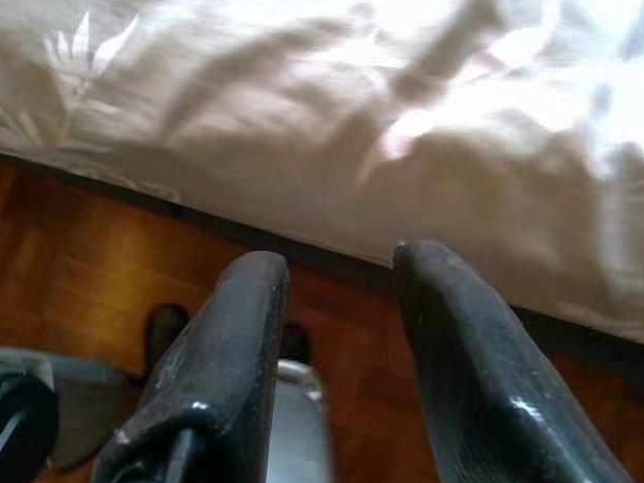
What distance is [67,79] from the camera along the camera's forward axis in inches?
10.42

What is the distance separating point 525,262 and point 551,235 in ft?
0.084

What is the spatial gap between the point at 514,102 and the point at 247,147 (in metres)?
0.164

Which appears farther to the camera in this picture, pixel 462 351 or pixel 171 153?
pixel 171 153

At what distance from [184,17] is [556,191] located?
0.250 m

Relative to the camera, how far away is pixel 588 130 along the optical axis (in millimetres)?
243

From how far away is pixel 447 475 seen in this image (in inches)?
2.72

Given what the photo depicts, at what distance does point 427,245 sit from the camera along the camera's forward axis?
0.312 ft

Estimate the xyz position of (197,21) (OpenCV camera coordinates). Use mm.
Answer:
(-75, -132, 248)

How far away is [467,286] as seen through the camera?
74 mm

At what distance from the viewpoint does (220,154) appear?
282 millimetres

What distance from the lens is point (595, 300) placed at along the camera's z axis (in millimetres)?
292

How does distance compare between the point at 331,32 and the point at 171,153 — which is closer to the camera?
the point at 331,32

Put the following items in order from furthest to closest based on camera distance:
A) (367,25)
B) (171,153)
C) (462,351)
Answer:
(171,153), (367,25), (462,351)

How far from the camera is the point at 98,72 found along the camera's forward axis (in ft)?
0.852

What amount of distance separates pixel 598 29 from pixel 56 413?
491 millimetres

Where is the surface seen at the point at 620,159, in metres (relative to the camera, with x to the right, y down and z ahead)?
(0.177, -0.048, 0.245)

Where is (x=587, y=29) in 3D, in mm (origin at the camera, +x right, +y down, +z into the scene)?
(159, -127, 249)

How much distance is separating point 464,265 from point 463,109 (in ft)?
0.613

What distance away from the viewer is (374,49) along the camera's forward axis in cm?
23.9

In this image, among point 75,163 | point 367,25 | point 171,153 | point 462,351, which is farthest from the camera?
point 75,163

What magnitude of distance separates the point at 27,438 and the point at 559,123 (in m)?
0.425

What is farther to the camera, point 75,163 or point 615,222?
point 75,163
